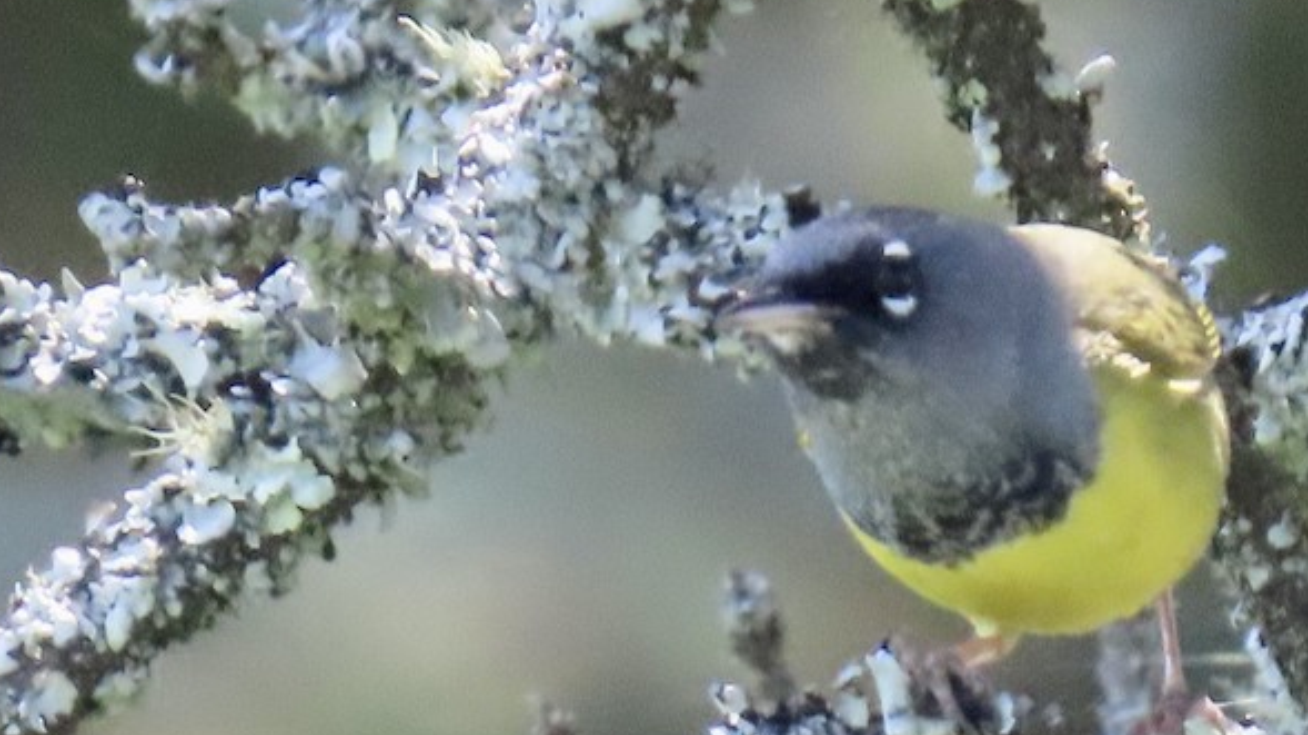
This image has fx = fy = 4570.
Taking depth into account, the bird @ (998,416) and point (263,478) are 10.4 centimeters apart.
Taking depth into account, point (1160,336) and point (465,285) are 10.7 centimeters apart.
From the lens, point (465,285) is about 49.3 centimeters away.
